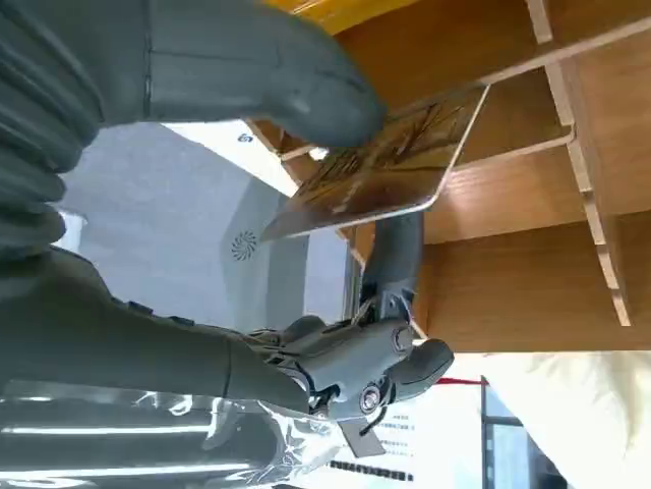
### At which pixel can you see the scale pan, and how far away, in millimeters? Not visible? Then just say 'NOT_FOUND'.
NOT_FOUND

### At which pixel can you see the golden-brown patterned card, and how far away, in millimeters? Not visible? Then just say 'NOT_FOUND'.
(386, 169), 112 mm

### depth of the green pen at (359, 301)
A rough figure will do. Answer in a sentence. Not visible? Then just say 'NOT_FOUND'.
NOT_FOUND

